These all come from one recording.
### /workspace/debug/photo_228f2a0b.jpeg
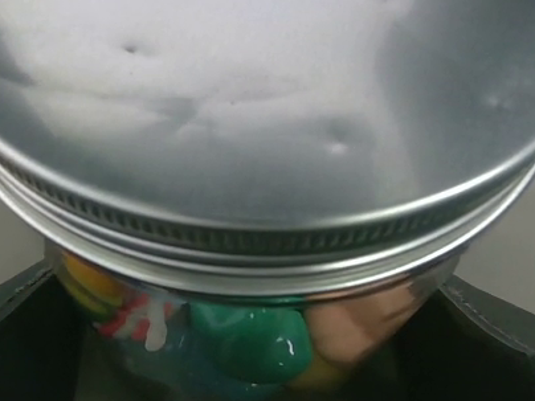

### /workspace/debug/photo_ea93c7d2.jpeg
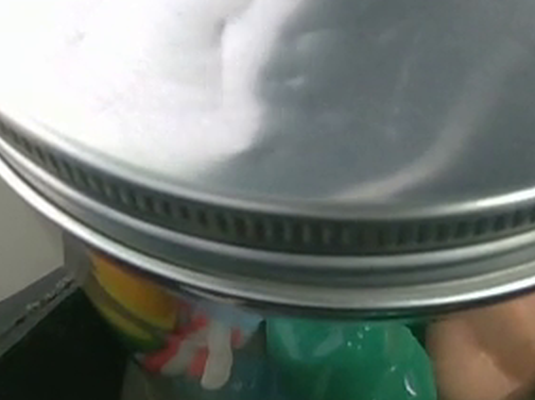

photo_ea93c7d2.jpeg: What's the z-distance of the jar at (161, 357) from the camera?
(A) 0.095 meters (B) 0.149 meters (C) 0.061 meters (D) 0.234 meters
A
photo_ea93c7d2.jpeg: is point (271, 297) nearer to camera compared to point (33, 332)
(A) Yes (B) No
A
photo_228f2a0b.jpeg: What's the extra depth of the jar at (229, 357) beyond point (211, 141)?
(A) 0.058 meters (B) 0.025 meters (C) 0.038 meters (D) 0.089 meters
B
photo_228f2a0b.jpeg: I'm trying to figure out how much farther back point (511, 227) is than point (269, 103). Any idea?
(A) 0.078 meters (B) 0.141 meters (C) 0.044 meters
A
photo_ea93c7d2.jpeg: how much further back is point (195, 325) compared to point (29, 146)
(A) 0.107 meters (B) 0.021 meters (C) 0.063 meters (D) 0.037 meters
B
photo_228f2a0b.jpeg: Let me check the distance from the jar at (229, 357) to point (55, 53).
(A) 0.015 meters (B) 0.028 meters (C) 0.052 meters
C
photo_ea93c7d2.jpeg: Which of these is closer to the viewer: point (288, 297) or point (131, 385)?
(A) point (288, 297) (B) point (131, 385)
A
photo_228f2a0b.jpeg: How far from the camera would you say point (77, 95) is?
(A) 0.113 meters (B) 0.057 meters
B
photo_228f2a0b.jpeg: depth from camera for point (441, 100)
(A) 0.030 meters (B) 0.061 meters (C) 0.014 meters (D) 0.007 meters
B
